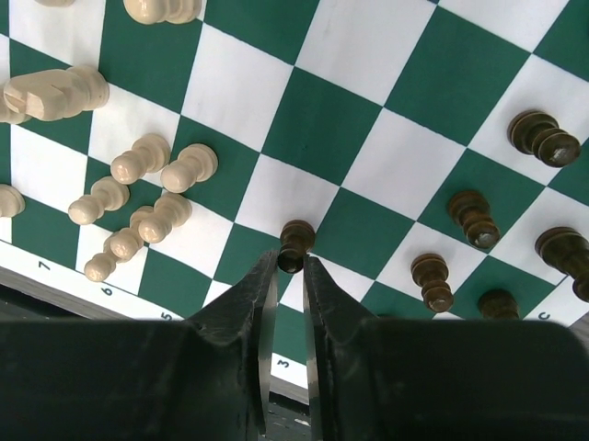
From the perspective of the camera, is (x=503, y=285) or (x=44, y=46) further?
(x=503, y=285)

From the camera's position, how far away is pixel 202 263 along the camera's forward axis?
0.18 meters

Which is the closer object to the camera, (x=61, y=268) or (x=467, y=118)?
(x=467, y=118)

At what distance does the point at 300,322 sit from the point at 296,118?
4.29 inches

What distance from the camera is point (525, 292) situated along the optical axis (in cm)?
16.8

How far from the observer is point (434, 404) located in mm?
29

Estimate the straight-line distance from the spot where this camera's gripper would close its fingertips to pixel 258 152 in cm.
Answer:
4.8

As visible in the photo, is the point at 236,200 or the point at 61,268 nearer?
the point at 236,200

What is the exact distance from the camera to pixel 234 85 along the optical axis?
14.1 centimetres

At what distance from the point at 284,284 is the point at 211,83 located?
0.332ft

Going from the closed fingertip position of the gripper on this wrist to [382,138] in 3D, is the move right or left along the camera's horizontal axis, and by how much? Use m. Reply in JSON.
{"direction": "right", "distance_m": 0.037}

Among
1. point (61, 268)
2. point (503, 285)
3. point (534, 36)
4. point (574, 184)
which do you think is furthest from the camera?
point (61, 268)

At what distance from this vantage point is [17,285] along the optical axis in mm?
215

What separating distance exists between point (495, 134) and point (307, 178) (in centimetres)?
7.5

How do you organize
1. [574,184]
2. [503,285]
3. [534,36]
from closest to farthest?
[534,36]
[574,184]
[503,285]

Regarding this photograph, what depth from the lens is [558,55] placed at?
0.12 m

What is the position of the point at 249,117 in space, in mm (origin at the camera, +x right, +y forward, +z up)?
(-19, 145, 42)

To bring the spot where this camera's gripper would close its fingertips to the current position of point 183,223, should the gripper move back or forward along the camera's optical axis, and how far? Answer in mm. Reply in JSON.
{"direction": "forward", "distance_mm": 20}

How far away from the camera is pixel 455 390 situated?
3.0 cm

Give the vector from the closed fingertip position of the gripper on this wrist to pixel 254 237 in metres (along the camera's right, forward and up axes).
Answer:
(-0.017, 0.023, 0.010)

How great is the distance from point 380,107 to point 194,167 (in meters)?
0.08

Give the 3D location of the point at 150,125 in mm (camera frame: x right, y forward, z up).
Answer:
(-62, 154, 41)

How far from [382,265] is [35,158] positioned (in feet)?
0.57

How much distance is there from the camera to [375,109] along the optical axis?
0.453 ft

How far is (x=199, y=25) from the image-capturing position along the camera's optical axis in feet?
0.43

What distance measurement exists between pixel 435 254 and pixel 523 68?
0.267 ft

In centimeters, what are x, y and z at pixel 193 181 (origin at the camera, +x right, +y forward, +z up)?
(-4.0, 14.1, 1.5)
